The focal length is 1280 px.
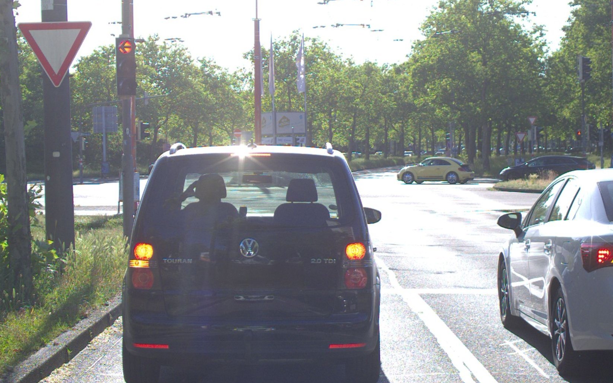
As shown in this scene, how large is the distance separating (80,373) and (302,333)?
2131 millimetres

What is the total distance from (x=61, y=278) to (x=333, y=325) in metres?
4.64

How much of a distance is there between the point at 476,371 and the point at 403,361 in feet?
2.54

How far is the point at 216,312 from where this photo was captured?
7.97 m

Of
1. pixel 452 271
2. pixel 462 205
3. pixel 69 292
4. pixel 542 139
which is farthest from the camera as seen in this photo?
pixel 542 139

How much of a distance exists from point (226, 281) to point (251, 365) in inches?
24.0

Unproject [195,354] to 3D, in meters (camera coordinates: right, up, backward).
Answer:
(-0.69, -1.01, -7.98)

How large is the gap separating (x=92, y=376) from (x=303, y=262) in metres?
2.11

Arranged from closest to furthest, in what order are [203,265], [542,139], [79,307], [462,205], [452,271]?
1. [203,265]
2. [79,307]
3. [452,271]
4. [462,205]
5. [542,139]

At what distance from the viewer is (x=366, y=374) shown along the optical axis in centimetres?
846

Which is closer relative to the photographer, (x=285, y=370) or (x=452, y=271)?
(x=285, y=370)

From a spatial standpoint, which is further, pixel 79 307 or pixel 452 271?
pixel 452 271

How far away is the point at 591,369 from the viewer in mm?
8813

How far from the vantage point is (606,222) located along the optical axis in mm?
8774

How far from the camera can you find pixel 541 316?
10.4m

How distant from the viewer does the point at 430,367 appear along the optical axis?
9487mm

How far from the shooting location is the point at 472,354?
1023 centimetres

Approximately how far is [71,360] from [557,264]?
364 cm

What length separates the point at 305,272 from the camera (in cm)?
816

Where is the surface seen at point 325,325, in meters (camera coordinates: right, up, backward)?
(0.11, -0.83, -7.98)

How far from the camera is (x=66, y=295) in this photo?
12.6m

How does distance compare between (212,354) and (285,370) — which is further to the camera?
(285,370)

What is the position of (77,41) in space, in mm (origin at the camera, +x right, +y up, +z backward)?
(-2597, 1687, -14456)
